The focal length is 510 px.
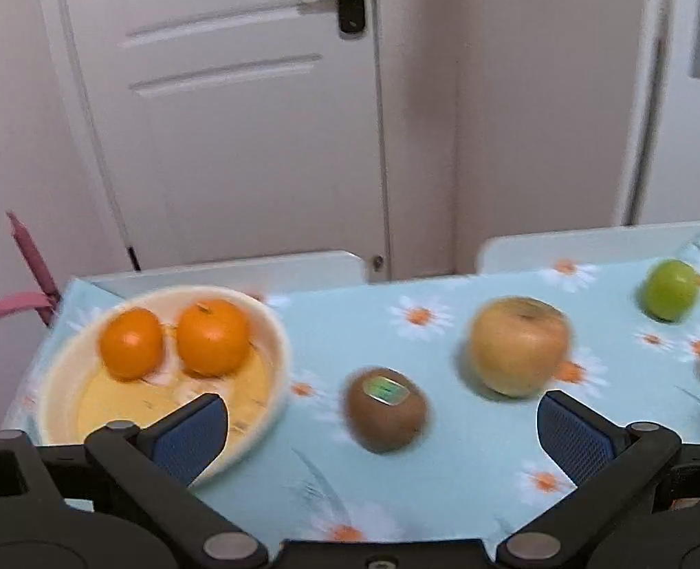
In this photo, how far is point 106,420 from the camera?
0.359 m

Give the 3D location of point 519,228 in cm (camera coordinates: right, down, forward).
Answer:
(30.6, -10.2, 89.1)

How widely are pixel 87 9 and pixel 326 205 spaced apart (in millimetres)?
856

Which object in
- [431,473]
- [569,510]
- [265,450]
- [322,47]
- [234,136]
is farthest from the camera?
[234,136]

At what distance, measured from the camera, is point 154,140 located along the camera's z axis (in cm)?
127.2

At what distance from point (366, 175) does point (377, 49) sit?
35.0cm

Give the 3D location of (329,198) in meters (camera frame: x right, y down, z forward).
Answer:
(-0.057, -0.237, 1.409)

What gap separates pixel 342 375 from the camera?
0.390 meters

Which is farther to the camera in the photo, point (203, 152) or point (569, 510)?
point (203, 152)

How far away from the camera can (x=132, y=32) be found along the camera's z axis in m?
1.093

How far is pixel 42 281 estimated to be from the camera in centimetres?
56.3

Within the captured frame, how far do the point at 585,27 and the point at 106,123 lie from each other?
118.8 centimetres

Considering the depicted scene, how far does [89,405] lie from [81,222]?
3.578 ft

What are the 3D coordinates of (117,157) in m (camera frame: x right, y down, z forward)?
(-0.648, -0.348, 1.289)

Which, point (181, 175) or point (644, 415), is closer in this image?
point (644, 415)

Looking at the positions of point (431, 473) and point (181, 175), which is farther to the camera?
point (181, 175)

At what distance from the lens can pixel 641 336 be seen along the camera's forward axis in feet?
1.269

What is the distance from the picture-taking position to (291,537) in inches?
11.22

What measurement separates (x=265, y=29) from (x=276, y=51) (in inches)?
2.48

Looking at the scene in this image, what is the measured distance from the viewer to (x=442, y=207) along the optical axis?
144.6 centimetres

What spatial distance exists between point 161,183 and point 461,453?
1.253 metres

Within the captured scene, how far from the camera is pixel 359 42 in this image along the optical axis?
114.9cm

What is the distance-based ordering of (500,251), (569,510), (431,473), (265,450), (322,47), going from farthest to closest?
1. (322,47)
2. (500,251)
3. (265,450)
4. (431,473)
5. (569,510)
